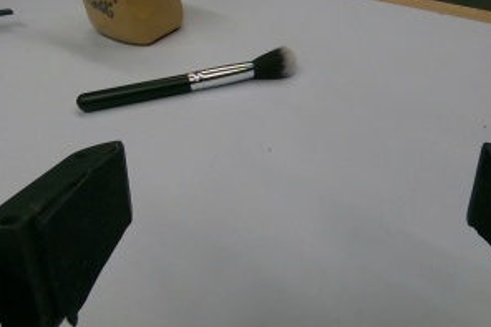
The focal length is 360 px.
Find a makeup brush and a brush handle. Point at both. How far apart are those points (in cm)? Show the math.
Makeup brush: at (272, 65), depth ≈ 25.6 cm
Brush handle: at (128, 95), depth ≈ 23.9 cm
Gap across the image ≈ 9.9 cm
Depth gap = 25.6 - 23.9 = 1.7 cm
Distance = sqrt(gap across the image^2 + depth gap^2) = sqrt(9.9^2 + 1.7^2) = 10.0 cm
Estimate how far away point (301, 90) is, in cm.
25.8
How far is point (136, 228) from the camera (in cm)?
17.1
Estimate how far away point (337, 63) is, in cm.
28.5
